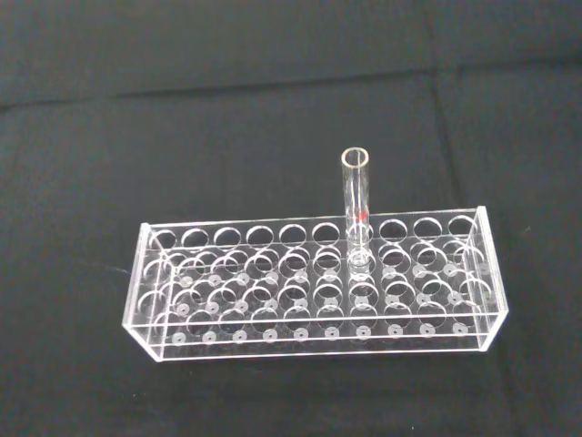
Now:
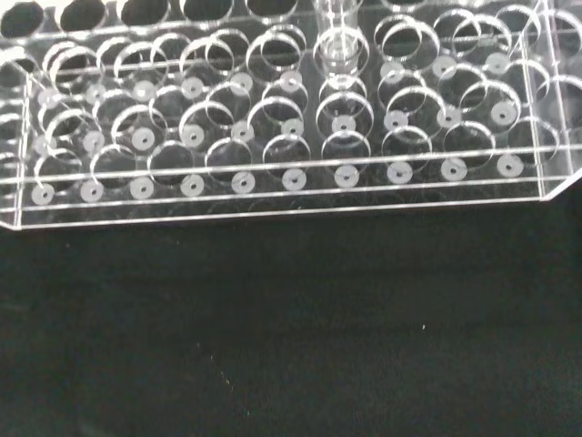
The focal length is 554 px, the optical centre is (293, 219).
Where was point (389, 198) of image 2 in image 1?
[390, 345]
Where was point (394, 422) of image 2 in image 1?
out of view
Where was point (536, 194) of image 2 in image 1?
[477, 346]
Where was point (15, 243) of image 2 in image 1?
[157, 372]
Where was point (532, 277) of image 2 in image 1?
[478, 397]
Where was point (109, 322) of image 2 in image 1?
[215, 422]
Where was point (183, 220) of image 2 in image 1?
[263, 357]
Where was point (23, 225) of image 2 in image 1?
[163, 358]
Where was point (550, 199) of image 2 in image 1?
[485, 351]
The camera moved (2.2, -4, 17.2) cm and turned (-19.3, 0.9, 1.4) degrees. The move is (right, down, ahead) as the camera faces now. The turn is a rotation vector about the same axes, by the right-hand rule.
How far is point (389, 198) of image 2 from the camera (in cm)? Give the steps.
Same point in image 1: (390, 345)
Lens distortion: small
With the camera's turn undone = (390, 345) rotated by (19.3, -0.9, -1.4) degrees = (380, 154)
Disparity in y = 154 - 198 = -44 px
Pixels from centre = 154 - 219 = -65 px
Depth = (focal length * move down - pixels from centre * move ahead) / disparity = (554 * (-4) - (-65) * 17.2) / (-44) = (-2216 - (-1118)) / (-44) = -1098 / (-44) = 25.0 cm
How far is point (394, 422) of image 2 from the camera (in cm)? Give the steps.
Same point in image 1: out of view, so can't triangulate
Estimated depth: about 22.9 cm
